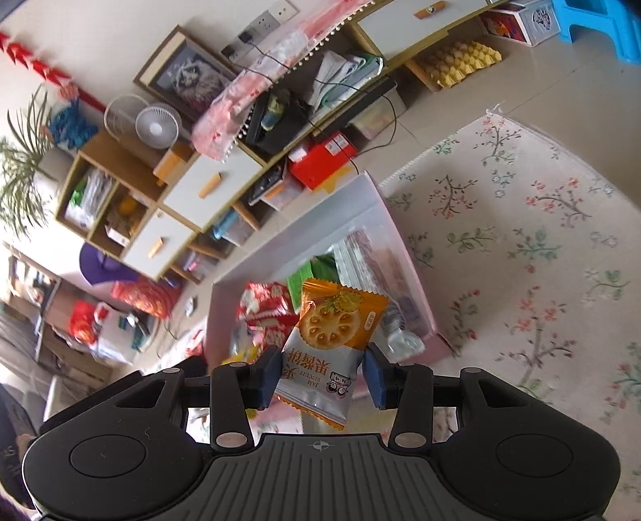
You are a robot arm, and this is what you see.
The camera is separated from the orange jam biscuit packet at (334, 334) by five inches.
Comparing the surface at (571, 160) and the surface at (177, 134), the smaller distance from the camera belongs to the surface at (571, 160).
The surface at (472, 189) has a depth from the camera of ten inches.
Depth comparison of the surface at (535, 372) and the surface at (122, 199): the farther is the surface at (122, 199).
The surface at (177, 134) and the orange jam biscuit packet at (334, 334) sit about forty-three inches from each other.
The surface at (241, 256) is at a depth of forty-nine inches.
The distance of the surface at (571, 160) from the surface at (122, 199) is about fifty-seven inches.
